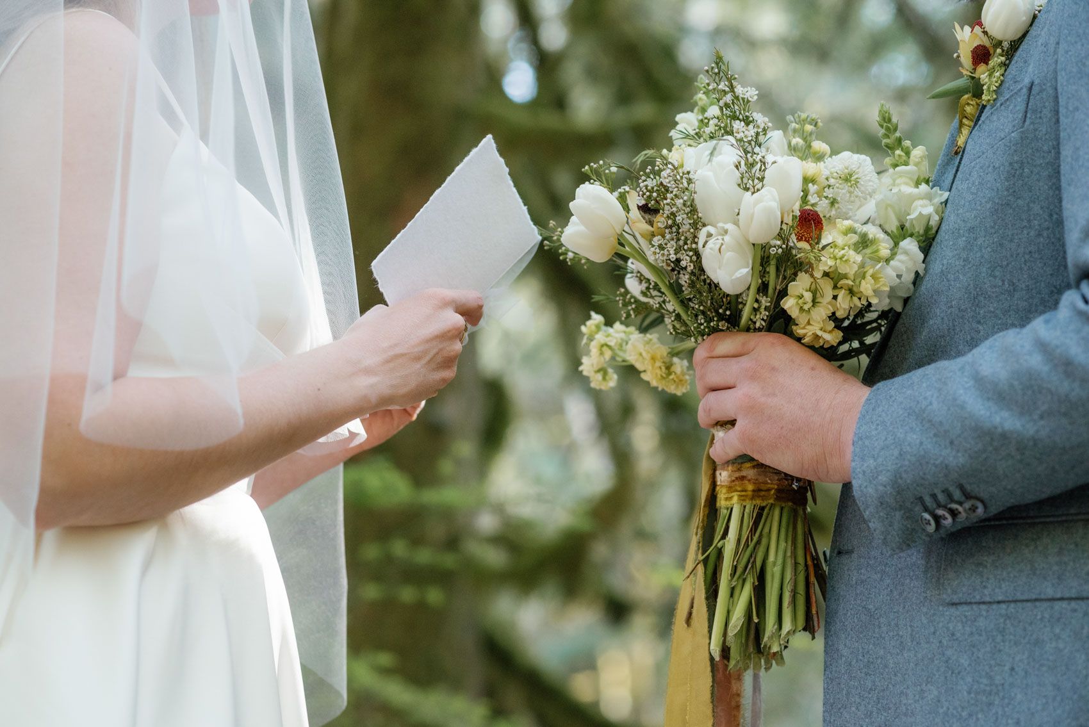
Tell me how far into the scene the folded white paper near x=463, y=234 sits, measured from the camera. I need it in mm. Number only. 1047
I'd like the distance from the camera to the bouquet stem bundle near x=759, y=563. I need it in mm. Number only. 1034
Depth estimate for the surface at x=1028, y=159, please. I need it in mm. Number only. 922
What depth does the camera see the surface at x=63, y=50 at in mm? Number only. 901
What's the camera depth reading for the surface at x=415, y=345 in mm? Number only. 1003
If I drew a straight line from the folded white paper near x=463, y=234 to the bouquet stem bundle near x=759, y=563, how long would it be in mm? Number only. 308
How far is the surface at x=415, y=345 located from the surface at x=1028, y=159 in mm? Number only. 409
